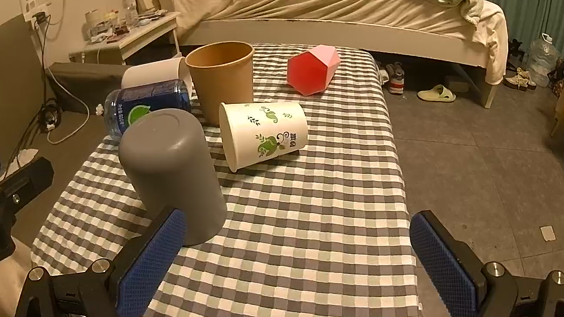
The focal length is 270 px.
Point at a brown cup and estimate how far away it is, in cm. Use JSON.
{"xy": [220, 67], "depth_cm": 28.6}
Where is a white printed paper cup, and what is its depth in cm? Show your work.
Pixel: (256, 131)
Edge pixels: (263, 102), (263, 160)
Apparent span = 160 - 102 = 58 px
Real span ≈ 5.7 cm
Depth = focal length · real span / apparent span = 270 · 5.7 / 58 = 26.5 cm
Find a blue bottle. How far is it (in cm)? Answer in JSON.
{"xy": [125, 105], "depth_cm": 27.5}
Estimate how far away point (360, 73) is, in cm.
45.8
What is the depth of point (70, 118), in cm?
70.9
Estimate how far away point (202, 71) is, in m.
0.287
